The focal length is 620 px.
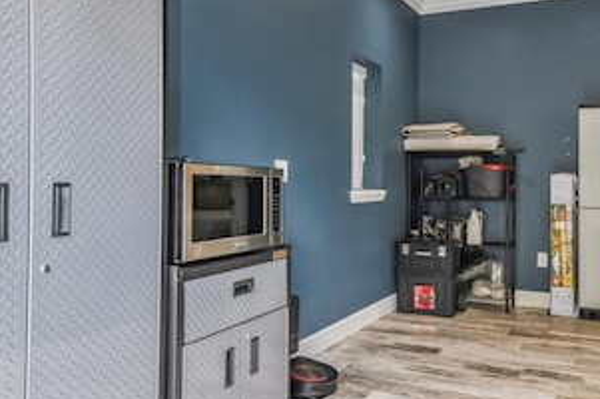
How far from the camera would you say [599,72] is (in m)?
5.09

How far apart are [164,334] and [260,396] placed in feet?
2.03

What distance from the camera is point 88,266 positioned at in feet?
5.54

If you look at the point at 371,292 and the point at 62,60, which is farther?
the point at 371,292

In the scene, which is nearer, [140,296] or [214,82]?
[140,296]

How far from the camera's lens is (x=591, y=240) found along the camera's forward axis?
4.82 m

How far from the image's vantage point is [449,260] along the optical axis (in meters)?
4.87

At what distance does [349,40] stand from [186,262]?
278 cm

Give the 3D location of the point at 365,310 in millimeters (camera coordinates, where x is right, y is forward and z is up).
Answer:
(499, 4633, -813)

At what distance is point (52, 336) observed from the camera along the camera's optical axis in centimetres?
160

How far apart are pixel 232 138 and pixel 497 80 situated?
3318 mm

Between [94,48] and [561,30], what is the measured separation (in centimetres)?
465

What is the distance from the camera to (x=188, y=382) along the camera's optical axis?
6.67ft

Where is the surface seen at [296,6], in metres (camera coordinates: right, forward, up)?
(-0.02, 3.64, 1.14)

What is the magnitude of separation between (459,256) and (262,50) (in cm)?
266

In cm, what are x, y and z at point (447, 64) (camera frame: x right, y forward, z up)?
(139, 569, 127)

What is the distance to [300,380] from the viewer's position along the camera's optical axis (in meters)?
3.12

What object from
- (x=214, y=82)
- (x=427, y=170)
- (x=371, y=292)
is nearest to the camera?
(x=214, y=82)

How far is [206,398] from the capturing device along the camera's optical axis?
211 cm

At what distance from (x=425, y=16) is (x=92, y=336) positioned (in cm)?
489

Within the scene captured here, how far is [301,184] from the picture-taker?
12.3 ft

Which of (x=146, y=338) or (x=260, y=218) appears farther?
(x=260, y=218)

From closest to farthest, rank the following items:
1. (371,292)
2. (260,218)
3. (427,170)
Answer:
(260,218) < (371,292) < (427,170)
